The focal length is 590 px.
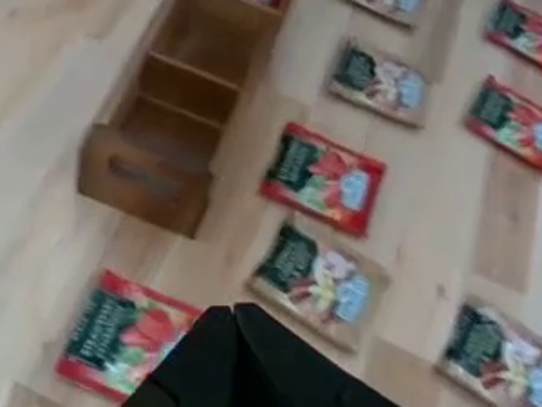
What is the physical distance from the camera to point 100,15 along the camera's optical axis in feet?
1.386

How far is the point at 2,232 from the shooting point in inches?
12.46

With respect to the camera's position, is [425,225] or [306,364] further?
[425,225]

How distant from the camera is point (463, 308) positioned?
15.24 inches

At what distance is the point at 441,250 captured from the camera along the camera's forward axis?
406 millimetres

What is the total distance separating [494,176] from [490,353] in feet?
0.455

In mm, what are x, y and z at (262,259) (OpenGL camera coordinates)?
(-6, -34, -361)

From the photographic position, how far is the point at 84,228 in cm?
33.4

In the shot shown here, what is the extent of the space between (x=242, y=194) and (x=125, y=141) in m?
0.103

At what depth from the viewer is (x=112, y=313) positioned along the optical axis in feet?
1.022

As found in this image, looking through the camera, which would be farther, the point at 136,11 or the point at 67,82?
the point at 136,11

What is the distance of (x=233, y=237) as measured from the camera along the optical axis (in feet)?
1.188

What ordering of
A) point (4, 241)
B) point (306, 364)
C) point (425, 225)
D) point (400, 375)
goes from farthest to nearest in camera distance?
point (425, 225), point (400, 375), point (4, 241), point (306, 364)

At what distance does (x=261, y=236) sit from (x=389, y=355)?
103mm

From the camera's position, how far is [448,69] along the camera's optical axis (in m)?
0.499

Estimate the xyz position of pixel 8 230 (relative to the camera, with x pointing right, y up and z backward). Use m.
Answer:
(-0.151, -0.015, -0.318)

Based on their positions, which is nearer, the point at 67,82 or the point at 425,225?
the point at 67,82

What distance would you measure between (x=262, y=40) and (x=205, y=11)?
44mm

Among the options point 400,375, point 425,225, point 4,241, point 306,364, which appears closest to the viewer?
point 306,364

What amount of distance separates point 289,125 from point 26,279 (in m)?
0.207

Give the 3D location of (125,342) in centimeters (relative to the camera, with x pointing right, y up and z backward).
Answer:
(-7.8, -7.5, -30.5)

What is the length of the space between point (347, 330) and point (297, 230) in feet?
0.224

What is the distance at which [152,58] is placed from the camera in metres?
0.353
